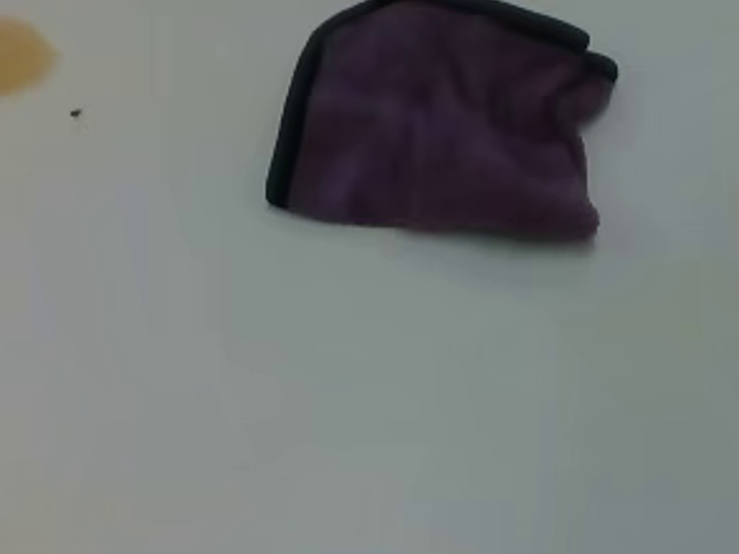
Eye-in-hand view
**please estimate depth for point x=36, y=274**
555 millimetres.

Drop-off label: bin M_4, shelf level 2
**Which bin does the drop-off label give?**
The drop-off label gives bin M_4.

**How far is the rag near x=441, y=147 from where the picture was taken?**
567 millimetres.

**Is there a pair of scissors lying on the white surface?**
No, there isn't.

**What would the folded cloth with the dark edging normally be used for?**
It would normally be used for wiping or drying things.

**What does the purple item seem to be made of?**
It seems to be made of soft fabric.

